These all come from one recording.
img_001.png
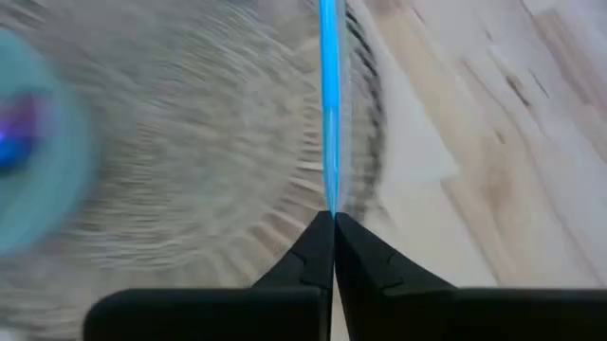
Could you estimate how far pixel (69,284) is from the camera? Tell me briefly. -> It's about 8.9 inches away.
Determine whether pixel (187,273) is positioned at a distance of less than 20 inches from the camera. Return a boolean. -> True
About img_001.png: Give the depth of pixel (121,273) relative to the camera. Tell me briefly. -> Its depth is about 9.0 inches.
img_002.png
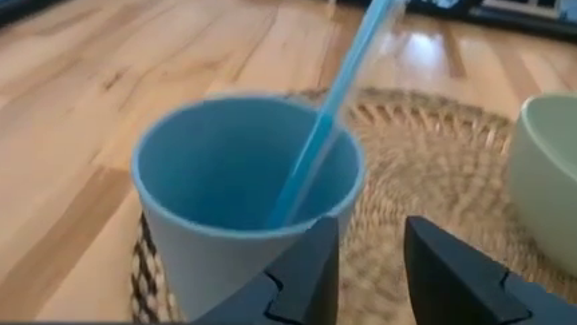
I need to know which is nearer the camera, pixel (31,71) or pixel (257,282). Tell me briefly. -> Pixel (257,282) sits closer.
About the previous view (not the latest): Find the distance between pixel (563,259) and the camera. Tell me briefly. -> Roughly 9.3 inches.
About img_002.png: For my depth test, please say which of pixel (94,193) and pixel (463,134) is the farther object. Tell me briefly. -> Pixel (463,134) is the more distant one.
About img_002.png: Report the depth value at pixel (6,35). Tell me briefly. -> Its depth is about 18.0 inches.
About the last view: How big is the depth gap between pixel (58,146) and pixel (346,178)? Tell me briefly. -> Depth difference is 6.5 inches.
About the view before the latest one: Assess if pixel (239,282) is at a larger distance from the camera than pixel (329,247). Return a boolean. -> True
